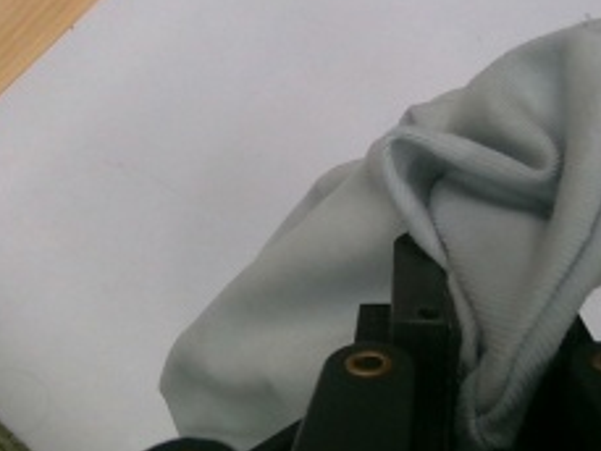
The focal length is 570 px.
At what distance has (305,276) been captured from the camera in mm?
142

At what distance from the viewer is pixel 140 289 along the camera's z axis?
39.9 centimetres

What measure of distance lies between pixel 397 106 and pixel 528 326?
33.3cm

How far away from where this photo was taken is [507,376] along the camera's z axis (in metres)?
0.076

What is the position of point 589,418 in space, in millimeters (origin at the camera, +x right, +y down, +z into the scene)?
(34, 23, 61)

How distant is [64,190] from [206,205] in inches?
3.77

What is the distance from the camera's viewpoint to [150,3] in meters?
0.427

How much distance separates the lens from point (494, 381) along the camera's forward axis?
0.077m

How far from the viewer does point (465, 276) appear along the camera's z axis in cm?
8.8

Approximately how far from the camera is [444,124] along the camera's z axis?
10.4cm

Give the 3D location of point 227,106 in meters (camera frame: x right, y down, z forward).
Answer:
(-0.048, -0.082, 0.409)

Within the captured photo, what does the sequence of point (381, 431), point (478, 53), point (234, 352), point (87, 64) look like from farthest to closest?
point (87, 64)
point (478, 53)
point (234, 352)
point (381, 431)

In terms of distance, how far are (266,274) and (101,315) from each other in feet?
0.912

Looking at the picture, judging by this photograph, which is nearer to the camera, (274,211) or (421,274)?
(421,274)

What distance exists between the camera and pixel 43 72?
1.411ft

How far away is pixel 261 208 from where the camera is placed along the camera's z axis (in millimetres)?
395

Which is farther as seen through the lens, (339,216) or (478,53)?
(478,53)

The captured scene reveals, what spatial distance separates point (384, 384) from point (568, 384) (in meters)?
0.024

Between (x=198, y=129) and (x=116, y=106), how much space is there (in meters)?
0.058

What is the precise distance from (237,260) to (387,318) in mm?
306

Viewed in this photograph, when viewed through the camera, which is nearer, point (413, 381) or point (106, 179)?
point (413, 381)

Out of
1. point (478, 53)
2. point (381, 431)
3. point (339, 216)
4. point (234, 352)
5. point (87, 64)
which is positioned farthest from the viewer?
point (87, 64)

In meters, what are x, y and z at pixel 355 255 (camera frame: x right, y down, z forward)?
(0.013, 0.007, 0.128)
